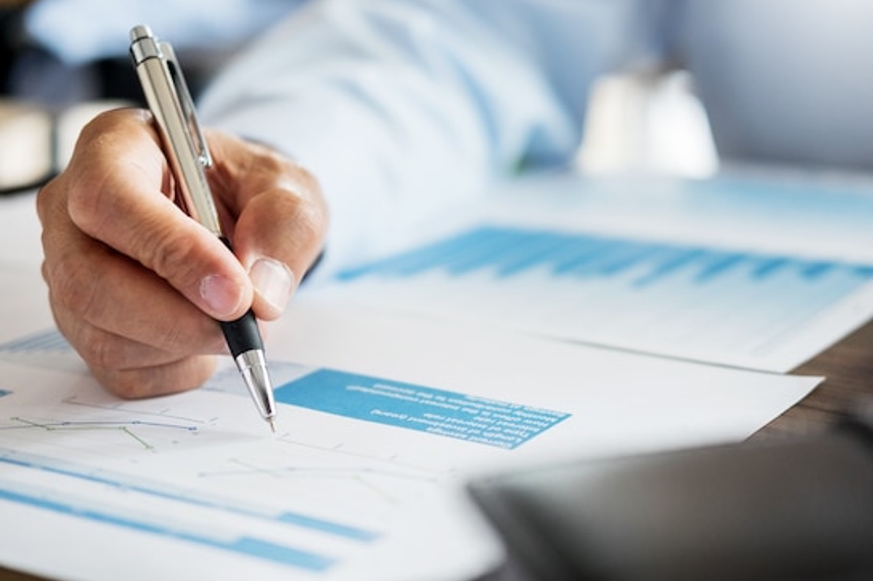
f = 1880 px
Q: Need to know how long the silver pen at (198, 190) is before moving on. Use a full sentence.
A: The longest measurement of the silver pen at (198, 190) is around 133 mm.
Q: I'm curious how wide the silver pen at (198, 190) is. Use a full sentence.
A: A gripper closing on the silver pen at (198, 190) needs an opening of about 10 mm.
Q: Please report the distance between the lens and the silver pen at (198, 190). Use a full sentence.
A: The distance between the lens and the silver pen at (198, 190) is 581 mm.
